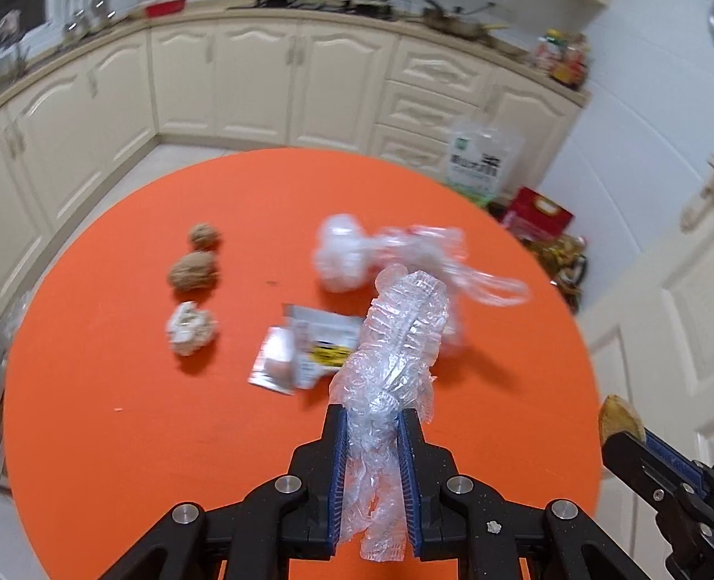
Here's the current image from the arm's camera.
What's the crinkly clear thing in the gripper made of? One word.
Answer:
plastic
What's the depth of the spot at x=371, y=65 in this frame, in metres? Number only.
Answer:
1.27
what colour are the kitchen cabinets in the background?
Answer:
cream or off-white
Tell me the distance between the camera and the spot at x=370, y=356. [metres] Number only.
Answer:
0.13
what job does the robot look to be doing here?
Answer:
clearing rubbish off the table
